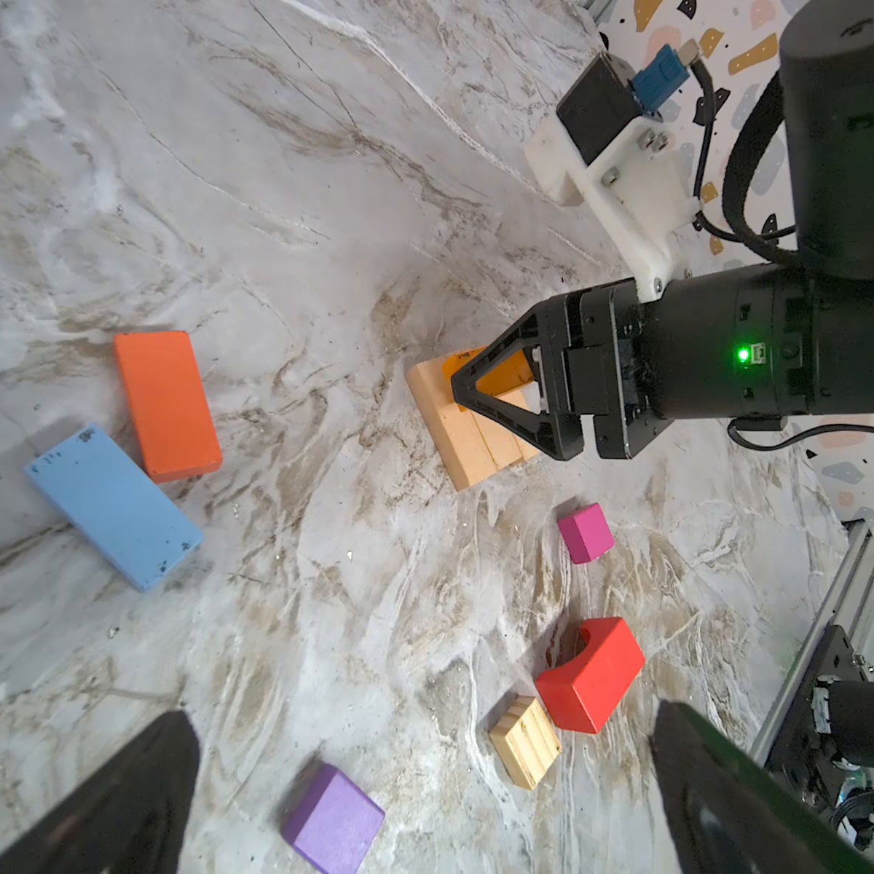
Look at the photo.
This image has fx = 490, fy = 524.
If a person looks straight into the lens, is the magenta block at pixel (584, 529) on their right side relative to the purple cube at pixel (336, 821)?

no

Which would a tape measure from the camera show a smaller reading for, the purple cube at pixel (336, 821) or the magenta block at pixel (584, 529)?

the purple cube

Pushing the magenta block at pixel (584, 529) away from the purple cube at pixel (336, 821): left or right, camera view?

right

